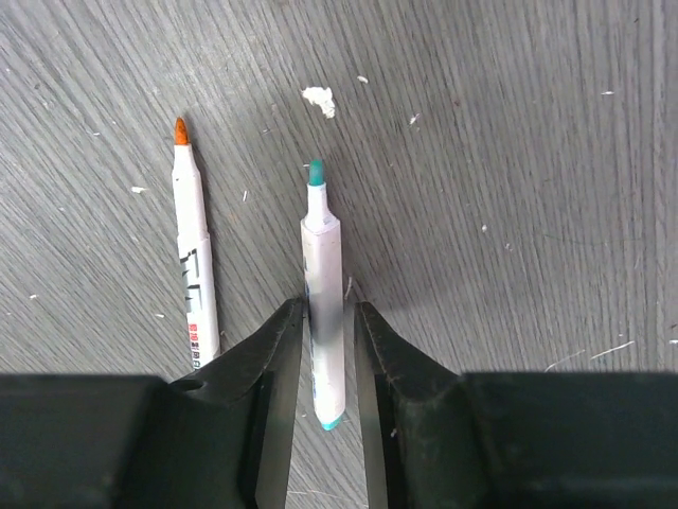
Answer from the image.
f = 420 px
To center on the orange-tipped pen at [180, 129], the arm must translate left.
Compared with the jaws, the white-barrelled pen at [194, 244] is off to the left.
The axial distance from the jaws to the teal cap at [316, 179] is 1.6 centimetres.
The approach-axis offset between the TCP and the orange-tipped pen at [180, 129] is 1.8 centimetres.
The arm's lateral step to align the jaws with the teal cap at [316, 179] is 0.3 centimetres left.
